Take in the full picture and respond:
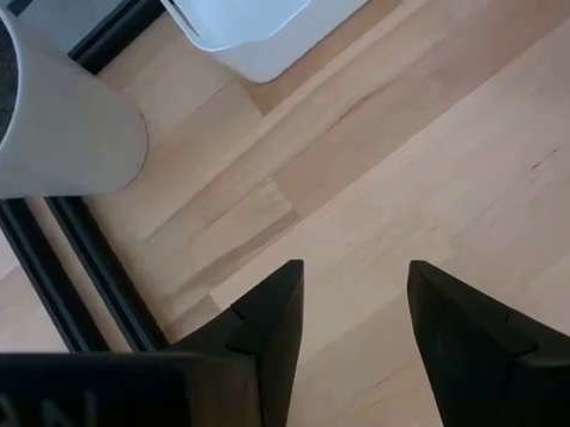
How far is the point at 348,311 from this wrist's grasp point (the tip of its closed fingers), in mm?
212

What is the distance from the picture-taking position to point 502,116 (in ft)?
0.92

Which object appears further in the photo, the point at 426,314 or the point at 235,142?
the point at 235,142

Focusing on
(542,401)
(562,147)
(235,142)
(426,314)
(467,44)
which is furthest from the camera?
(235,142)

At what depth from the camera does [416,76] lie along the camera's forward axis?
0.30 meters

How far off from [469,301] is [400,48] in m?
0.28

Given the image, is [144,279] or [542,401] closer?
[542,401]

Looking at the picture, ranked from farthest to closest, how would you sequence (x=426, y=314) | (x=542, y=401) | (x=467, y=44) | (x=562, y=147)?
1. (x=467, y=44)
2. (x=562, y=147)
3. (x=426, y=314)
4. (x=542, y=401)

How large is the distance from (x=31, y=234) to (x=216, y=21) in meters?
0.27

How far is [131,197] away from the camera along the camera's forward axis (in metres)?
0.37

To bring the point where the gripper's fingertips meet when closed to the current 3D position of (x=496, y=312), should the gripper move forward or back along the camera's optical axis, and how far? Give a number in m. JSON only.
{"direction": "back", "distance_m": 0.039}

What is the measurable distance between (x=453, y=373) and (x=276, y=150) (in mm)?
278

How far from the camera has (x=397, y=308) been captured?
11.71 inches

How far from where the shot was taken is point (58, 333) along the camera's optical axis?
384mm

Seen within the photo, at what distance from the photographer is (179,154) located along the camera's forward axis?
1.183 ft

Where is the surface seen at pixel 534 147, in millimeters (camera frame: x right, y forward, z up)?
(189, 273, 50)

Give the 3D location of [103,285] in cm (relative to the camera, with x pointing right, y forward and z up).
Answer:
(-15.9, 35.3, -6.4)

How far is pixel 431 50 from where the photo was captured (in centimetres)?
30.0

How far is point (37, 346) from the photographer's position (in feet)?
1.28

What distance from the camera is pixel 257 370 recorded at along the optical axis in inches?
2.47

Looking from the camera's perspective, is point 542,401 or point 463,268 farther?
point 463,268

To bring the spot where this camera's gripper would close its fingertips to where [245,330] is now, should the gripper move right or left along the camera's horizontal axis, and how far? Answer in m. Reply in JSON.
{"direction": "left", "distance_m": 0.027}

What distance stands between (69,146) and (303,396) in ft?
0.86

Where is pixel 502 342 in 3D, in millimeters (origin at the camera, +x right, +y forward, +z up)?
(35, 58, -21)

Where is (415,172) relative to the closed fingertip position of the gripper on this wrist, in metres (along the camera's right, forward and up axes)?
(0.084, 0.191, 0.053)

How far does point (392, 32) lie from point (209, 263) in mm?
250

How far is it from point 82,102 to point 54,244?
17.2cm
